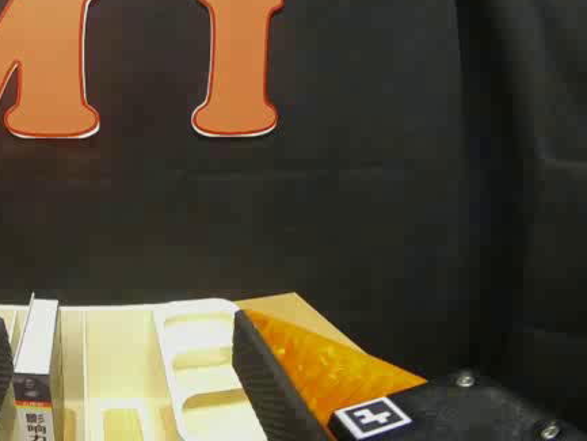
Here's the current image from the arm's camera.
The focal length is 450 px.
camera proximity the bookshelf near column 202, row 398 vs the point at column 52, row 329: point at column 52, row 329
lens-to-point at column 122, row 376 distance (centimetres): 49.9
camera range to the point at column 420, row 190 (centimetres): 97.2
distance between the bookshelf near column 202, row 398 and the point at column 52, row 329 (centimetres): 16.2
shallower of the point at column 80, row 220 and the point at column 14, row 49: point at column 14, row 49
